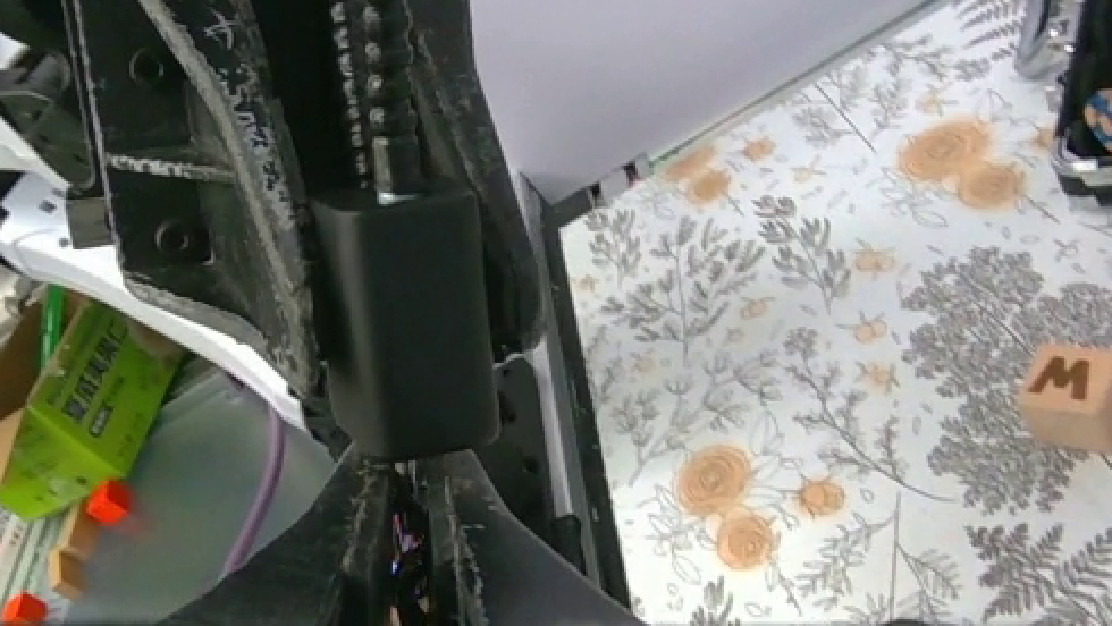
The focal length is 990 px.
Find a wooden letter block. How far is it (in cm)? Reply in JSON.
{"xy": [1076, 391], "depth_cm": 36.8}
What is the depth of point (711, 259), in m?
0.58
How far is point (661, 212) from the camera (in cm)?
64.1
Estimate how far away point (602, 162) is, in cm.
77.8
